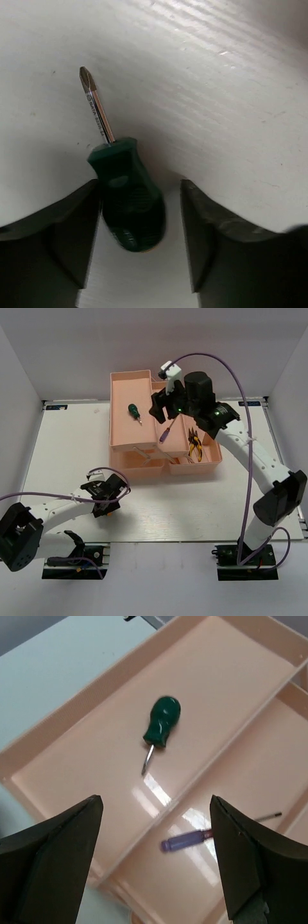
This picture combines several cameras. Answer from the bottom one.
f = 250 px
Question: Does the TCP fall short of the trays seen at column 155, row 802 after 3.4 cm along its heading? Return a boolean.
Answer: true

